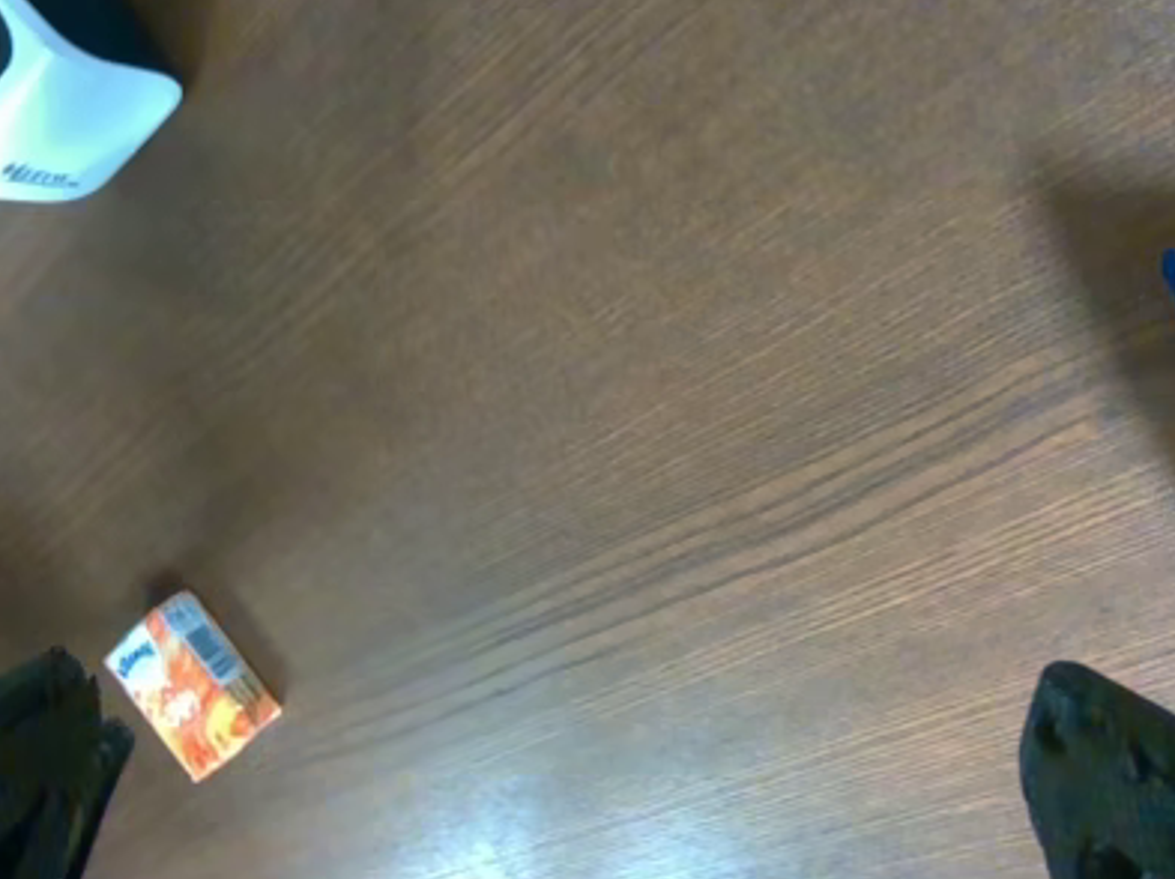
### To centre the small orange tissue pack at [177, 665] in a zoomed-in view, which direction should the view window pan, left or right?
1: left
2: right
1

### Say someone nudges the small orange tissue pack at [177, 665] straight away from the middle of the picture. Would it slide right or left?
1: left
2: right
1

